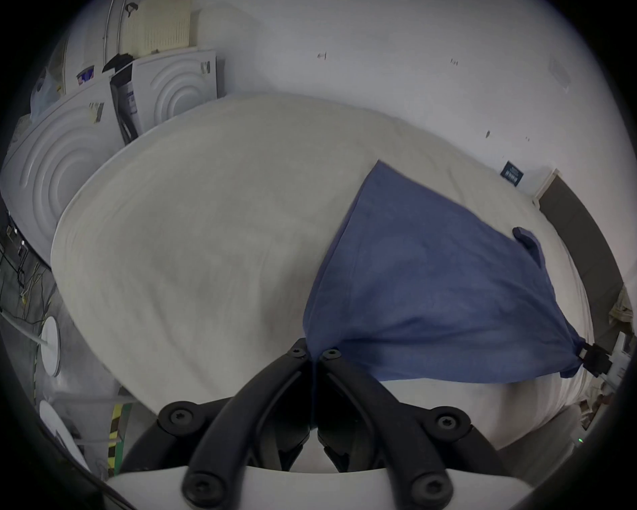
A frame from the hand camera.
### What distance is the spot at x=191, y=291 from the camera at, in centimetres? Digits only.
15.9

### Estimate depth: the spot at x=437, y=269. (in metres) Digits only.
0.207

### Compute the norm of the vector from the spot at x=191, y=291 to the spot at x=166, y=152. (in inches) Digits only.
15.2

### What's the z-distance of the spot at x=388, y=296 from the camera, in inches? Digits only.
7.0

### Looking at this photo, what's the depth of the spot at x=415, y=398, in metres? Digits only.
0.130

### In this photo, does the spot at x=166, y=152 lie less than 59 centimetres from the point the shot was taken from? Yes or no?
yes

